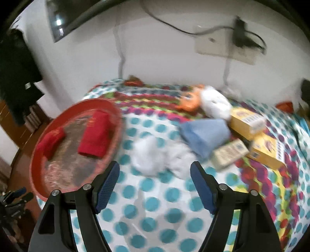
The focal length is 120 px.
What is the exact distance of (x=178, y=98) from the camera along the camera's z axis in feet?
1.02

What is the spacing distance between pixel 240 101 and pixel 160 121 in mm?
242

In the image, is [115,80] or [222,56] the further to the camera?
[115,80]

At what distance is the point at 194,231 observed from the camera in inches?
4.59

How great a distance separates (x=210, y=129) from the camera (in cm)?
18.0

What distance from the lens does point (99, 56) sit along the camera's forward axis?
0.37 metres

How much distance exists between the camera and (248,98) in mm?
275

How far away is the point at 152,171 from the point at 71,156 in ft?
0.69

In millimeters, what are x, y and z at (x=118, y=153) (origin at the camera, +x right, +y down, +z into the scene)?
(-72, 43, 227)

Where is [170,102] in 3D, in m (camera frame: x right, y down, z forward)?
(0.042, -0.076, 0.305)

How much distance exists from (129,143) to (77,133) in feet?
0.57

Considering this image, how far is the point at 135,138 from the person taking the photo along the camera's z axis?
0.805ft

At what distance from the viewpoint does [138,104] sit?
12.65 inches

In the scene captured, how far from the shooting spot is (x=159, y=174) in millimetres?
187

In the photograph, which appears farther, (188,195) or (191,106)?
(191,106)

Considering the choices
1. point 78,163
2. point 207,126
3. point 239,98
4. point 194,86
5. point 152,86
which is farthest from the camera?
point 152,86

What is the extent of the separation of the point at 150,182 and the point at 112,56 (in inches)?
16.86
